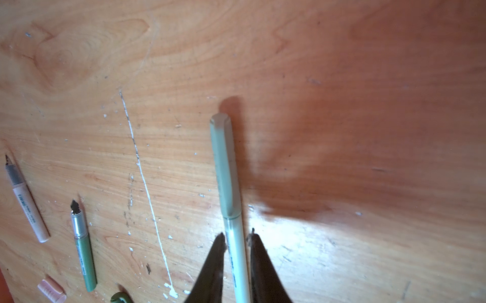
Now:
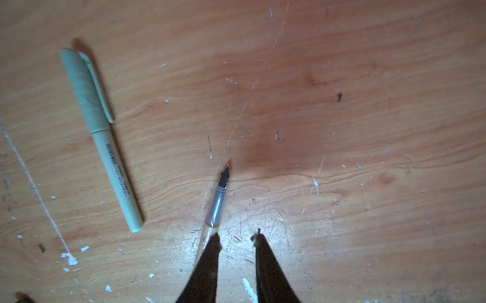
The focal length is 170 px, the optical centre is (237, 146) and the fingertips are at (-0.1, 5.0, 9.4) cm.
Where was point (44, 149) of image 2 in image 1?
[173, 193]
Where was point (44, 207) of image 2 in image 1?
[159, 240]
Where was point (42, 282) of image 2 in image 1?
[142, 291]
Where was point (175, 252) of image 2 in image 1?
out of view
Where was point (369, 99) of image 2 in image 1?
out of view
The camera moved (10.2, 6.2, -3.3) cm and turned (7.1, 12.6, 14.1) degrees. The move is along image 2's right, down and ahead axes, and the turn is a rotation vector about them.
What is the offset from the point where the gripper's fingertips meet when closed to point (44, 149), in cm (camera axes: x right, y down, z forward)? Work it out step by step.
Match in image 1: (173, 193)
Lens distortion: small
With the camera's turn undone = (173, 193) rotated by (-7.1, -12.6, -14.1) degrees = (140, 245)
Parallax in x = 140 − 44 = 96 px
Pixels from centre = 140 − 237 = -97 px
Depth = (focal length × move right − pixels from centre × move ahead) ÷ parallax = (170 × 10.2 − (-97) × (-3.3)) ÷ 96 = (1734 − 320.1) ÷ 96 = 1413.9 ÷ 96 = 14.7 cm
Right of the camera = (x − centre x) × depth ÷ focal length = (44 − 237) × 14.7 ÷ 170 = -16.7 cm
Down from the camera = (y − centre y) × depth ÷ focal length = (149 − 146) × 14.7 ÷ 170 = 0.3 cm
Offset = (right, down, depth) − fingertips = (-16.7, 0.3, 14.7) − (-0.1, 5.0, 9.4) = (-16.6, -4.7, 5.3) cm
If I closed now, would that point be between the fingertips? no
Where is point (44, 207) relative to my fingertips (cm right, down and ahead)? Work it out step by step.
Match in image 1: (159, 240)
Lens distortion: small
With the camera's turn undone = (159, 240) rotated by (-7.1, -12.6, -14.1) degrees = (133, 311)
Parallax in y = 311 − 207 = 104 px
Pixels from centre = 311 − 146 = 165 px
Depth = (focal length × move down − pixels from centre × move ahead) ÷ parallax = (170 × 6.2 − 165 × (-3.3)) ÷ 104 = (1054 − (-544.5)) ÷ 104 = 1598.5 ÷ 104 = 15.4 cm
Right of the camera ≈ -17.5 cm
Down from the camera ≈ 5.2 cm
Offset = (right, down, depth) − fingertips = (-17.5, 5.2, 15.4) − (-0.1, 5.0, 9.4) = (-17.4, 0.2, 6.0) cm
If I closed now, would that point be between the fingertips? no
